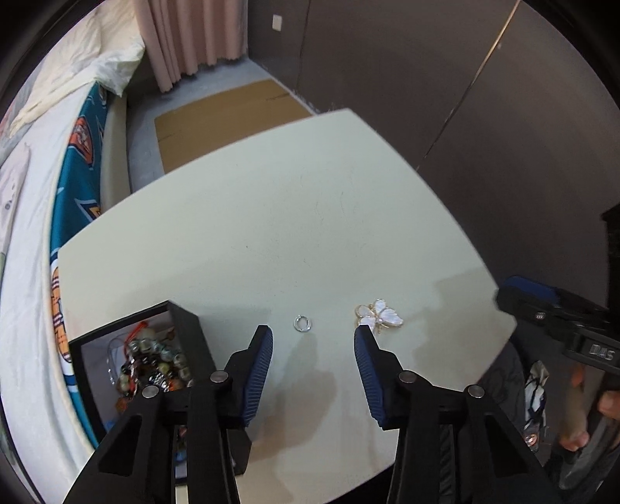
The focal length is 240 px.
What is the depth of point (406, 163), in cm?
25.7
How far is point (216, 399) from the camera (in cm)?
6.5
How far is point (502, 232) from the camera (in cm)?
46.8
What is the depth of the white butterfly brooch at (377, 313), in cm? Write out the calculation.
Actual size ≈ 2.2 cm
Edges: (374, 302), (381, 327)
Size in the image = √((381 - 374)² + (327 - 302)²) = 26 px
Depth = focal length × actual size / size in the image = 240 × 2.2 / 26 = 20.3 cm
